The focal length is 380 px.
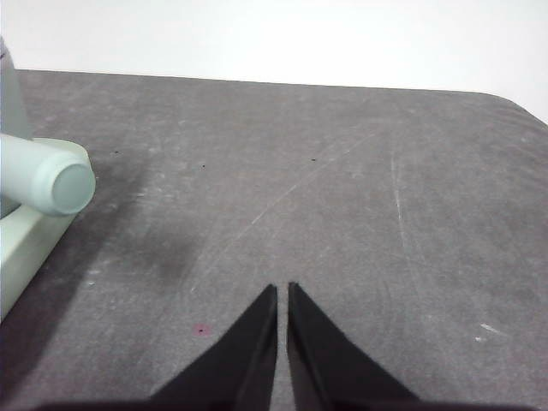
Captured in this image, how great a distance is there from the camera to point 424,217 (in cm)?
36.1

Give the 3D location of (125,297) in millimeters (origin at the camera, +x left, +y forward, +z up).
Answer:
(106, 264, -64)

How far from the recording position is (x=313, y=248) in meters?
0.316

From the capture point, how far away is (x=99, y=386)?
0.695 ft

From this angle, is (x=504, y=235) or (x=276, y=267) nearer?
(x=276, y=267)

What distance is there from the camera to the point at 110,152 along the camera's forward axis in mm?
430

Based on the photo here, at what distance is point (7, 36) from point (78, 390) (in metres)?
0.656

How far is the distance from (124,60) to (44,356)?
1.820 feet

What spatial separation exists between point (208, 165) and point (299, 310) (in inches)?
13.21

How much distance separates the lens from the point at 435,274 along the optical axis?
299mm

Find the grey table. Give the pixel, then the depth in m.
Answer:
(342, 188), 0.394 m

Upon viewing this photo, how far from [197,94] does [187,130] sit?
5.26 inches

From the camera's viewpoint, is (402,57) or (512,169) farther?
(402,57)

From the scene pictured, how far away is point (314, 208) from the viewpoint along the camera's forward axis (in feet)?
1.189

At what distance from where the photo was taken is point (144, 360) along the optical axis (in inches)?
8.89

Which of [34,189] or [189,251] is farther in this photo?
[189,251]

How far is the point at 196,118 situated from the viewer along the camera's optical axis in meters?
0.521

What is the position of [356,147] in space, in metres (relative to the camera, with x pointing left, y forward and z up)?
(-0.093, 0.474, 0.070)
